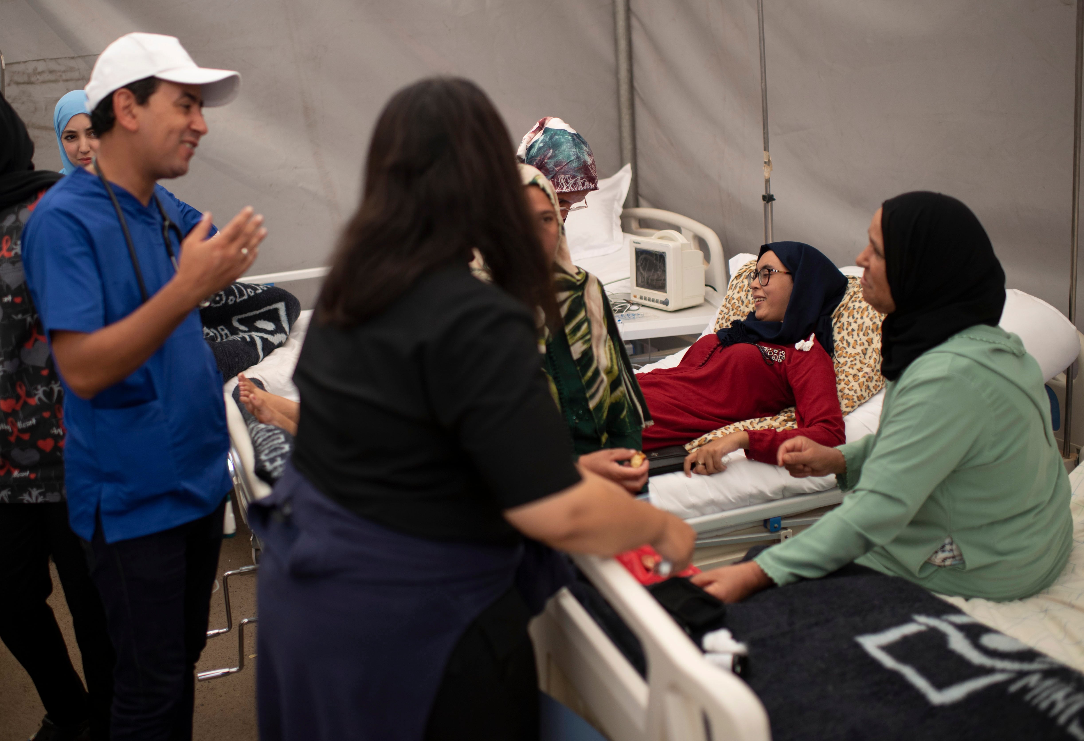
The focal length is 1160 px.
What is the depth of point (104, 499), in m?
1.995
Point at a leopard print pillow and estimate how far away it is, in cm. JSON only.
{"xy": [846, 360], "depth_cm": 304.5}
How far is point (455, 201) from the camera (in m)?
1.629
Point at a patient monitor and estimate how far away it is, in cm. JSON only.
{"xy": [666, 270], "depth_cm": 383.4}
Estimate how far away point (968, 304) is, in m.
2.144
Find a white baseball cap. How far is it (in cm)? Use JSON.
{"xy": [157, 65], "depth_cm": 196.9}
